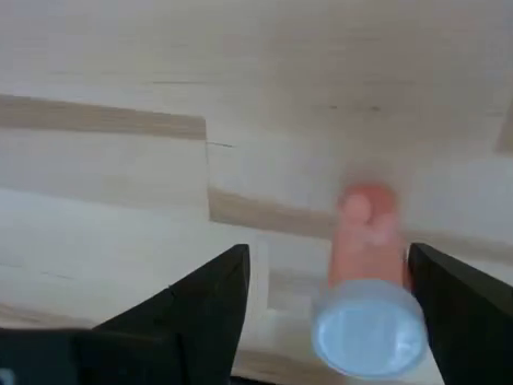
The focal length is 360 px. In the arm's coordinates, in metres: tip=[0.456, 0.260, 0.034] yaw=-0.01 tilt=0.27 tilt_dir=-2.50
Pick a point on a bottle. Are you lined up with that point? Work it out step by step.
Bottle: pixel (369, 246)
Where the gripper would land: (330, 259)
Offset right in the picture ~ 0.012 m
Offset up in the picture ~ 0.006 m
Picture right, in the arm's axes = (cos(yaw), sin(yaw)) = (cos(-0.01), sin(-0.01)) = (1.000, -0.010)
Picture up, in the arm's axes = (-sin(yaw), cos(yaw)) = (0.010, 1.000)
Move = offset right * picture right + offset up * picture up = 0.012 * (1.000, -0.010) + 0.006 * (0.010, 1.000) = (0.012, 0.006) m
Target = tip + move = (0.456, 0.260) + (0.012, 0.006) = (0.468, 0.266) m
Distance to move = sqrt(0.012**2 + 0.006**2) = 0.013 m
Lined up (within 0.02 m)? 0.013 < 0.02, so yes
